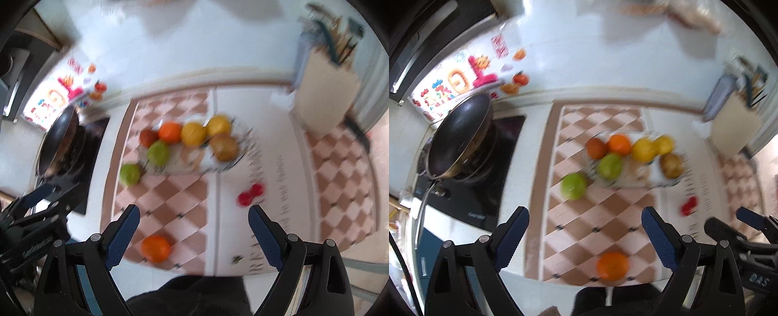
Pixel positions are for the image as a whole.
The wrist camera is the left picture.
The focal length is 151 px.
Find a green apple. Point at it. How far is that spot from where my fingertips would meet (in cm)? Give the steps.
Where the fingertips would meet: pixel (194, 206), depth ≈ 12.9 cm
Green apple: pixel (130, 174), depth ≈ 34.8 cm
Ahead = object depth - fingertip depth = 34.8 - 12.9 = 21.9 cm
Right of the fingertips ≈ -15.7 cm
Down from the fingertips ≈ -1.4 cm
Distance = √(ahead² + right² + down²) = √(21.9² + (-15.7)² + (-1.4)²) = 27.0 cm
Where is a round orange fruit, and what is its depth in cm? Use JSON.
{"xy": [155, 248], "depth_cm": 26.5}
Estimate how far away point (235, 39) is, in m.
0.30
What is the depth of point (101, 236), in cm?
6.9
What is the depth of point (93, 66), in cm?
35.6
